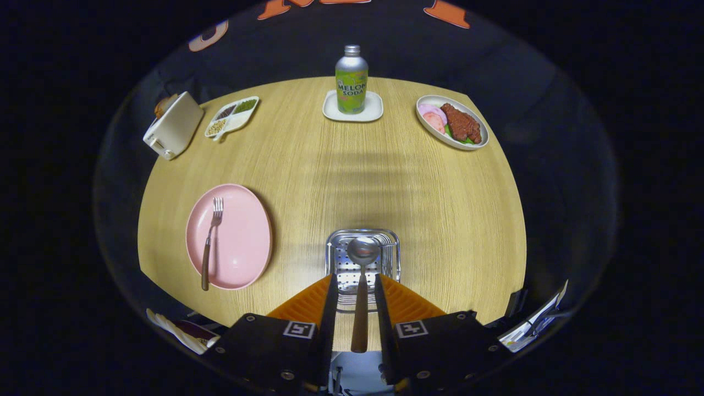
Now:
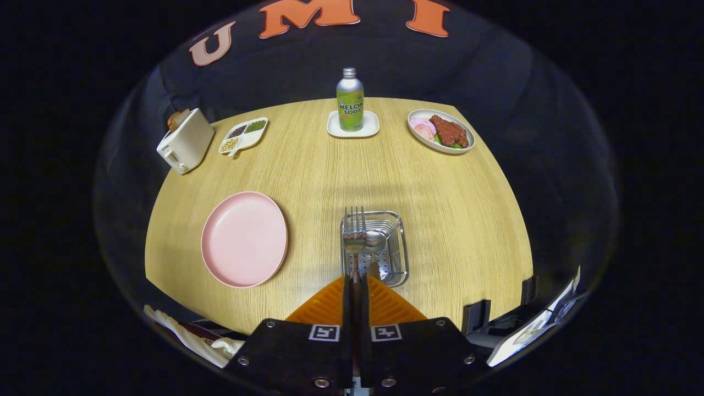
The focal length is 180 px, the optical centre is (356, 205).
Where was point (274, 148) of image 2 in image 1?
[262, 131]
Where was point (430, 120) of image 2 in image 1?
[441, 108]
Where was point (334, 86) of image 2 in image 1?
[333, 64]
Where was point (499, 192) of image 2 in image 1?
[505, 197]
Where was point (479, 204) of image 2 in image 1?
[484, 209]
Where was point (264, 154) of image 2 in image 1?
[251, 138]
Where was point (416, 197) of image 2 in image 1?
[417, 196]
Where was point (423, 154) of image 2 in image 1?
[430, 146]
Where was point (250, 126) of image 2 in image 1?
[239, 106]
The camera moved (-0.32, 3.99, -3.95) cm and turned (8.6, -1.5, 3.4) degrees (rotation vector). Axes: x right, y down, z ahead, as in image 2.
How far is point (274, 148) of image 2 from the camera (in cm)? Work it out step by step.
In image 1: (262, 131)
Lens distortion: too large to triangulate
Depth: about 42.1 cm
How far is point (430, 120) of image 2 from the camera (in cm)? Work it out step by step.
In image 1: (441, 108)
Lens distortion: too large to triangulate
Depth: about 43.7 cm
